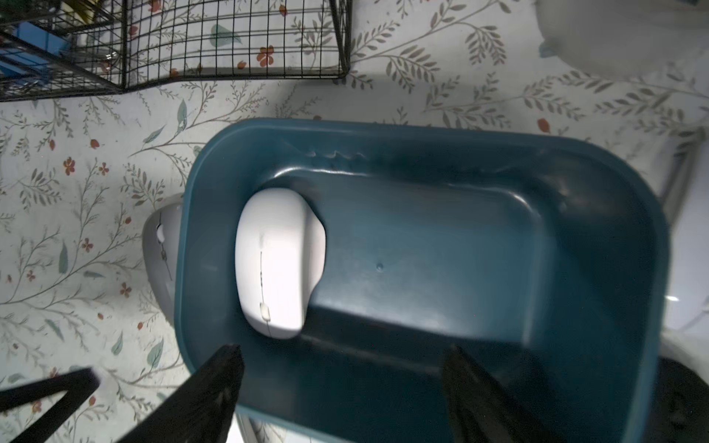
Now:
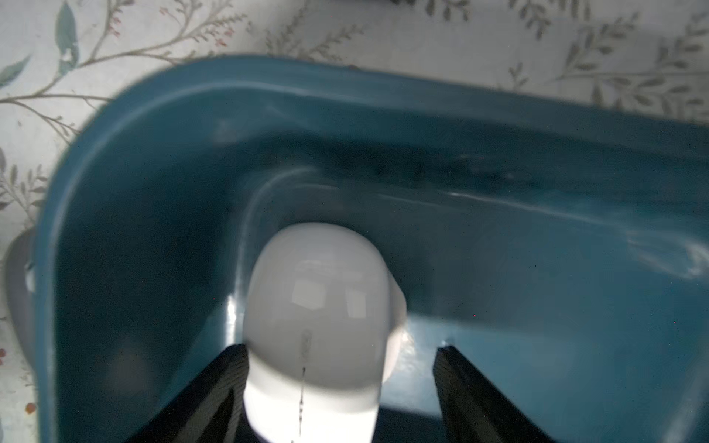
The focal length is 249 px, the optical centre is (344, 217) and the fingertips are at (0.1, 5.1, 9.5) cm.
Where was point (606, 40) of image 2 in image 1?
[445, 90]
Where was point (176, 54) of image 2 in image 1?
[232, 118]
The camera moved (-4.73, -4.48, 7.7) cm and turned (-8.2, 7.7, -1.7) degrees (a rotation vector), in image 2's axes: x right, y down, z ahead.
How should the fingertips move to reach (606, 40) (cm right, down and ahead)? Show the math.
Match in image 1: (445, 90)
Lens distortion: small
Corrected for the turn = (445, 90) rotated by (8.2, -7.7, 1.7) degrees = (419, 52)
Shift in x = 419 - 606 = -187 px
Pixels from centre = 419 - 344 = 75 px
Depth = (focal length · move right - pixels from centre · move ahead) / shift = (249 · (-4.73) - 75 · 7.7) / (-187) = (-1177.77 - 577.5) / (-187) = -1755.27 / (-187) = 9.4 cm
Right of the camera ≈ 9.9 cm
Down from the camera ≈ -6.3 cm
Offset = (right, down, depth) - fingertips = (9.9, -6.3, 9.4) - (0.1, 5.1, 9.5) = (9.8, -11.4, -0.1) cm
Is that point where the fingertips would close? no
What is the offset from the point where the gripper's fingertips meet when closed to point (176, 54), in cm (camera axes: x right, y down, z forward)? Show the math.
Match in image 1: (232, 118)
Lens distortion: small
Corrected for the turn = (232, 118) rotated by (8.2, -7.7, 1.7) degrees = (182, 60)
Shift in x = 182 - 176 = 6 px, too small to triangulate
Depth by eye ≈ 10.5 cm
Right of the camera ≈ -7.1 cm
Down from the camera ≈ -6.4 cm
Offset = (right, down, depth) - fingertips = (-7.1, -6.4, 10.5) - (0.1, 5.1, 9.5) = (-7.2, -11.5, 1.0) cm
Is that point where the fingertips would close? no
